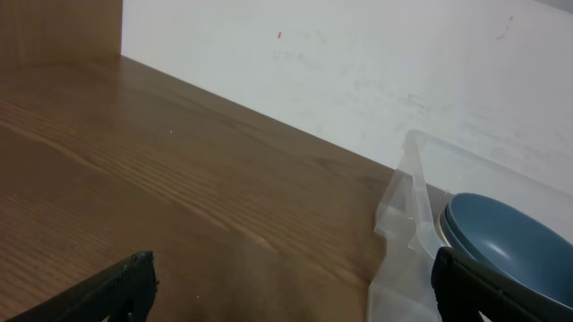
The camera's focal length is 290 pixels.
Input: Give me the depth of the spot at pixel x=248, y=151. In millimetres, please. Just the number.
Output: 496
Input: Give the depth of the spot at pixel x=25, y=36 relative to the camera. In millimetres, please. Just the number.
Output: 501
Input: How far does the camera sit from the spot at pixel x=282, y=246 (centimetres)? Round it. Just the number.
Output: 34
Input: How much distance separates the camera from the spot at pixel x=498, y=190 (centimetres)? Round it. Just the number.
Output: 42
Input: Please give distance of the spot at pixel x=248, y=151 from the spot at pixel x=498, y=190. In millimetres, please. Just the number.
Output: 385
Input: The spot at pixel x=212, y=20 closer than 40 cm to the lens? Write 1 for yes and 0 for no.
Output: 0
